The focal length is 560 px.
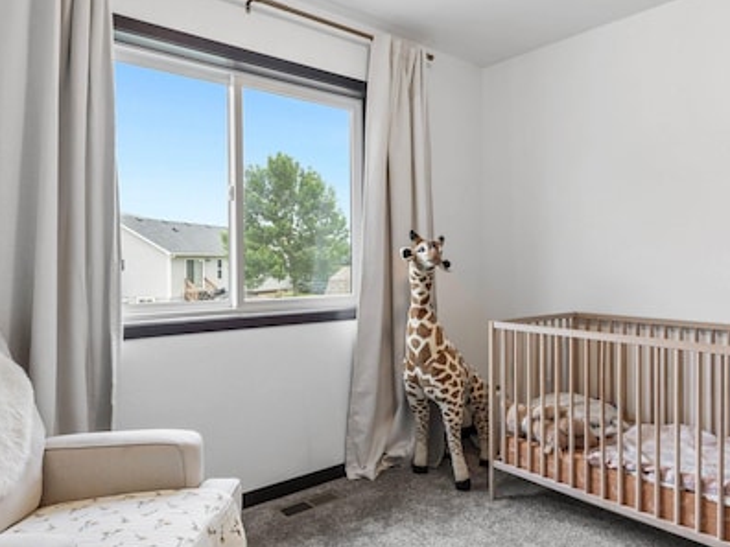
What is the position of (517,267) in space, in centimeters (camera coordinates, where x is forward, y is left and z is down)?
(334, -93, -4)

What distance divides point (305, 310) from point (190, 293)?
55cm

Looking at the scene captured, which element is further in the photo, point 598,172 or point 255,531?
point 598,172

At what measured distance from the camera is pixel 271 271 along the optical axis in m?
2.77

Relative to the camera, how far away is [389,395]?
301cm

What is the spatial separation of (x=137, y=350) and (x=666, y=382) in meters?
2.35

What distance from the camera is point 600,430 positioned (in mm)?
2239

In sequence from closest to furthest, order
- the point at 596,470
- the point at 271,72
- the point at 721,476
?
the point at 721,476, the point at 596,470, the point at 271,72

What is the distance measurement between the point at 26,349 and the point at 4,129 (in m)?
0.72

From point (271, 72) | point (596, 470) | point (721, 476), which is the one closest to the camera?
point (721, 476)

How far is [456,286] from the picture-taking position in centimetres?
343

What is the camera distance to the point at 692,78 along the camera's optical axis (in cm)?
248

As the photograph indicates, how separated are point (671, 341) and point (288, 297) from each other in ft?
5.68

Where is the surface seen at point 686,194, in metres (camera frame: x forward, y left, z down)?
(2.53, -1.53, -0.38)

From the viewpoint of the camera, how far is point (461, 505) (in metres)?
2.52

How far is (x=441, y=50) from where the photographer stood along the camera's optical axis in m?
3.27

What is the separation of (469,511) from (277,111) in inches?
81.3

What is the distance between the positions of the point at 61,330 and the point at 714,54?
291 cm

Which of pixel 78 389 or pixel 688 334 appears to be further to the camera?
pixel 688 334

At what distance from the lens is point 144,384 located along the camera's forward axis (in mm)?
2319

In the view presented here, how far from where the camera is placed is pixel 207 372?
2.47m

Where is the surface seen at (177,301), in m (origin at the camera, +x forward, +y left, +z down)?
(2.51, 0.81, 0.11)
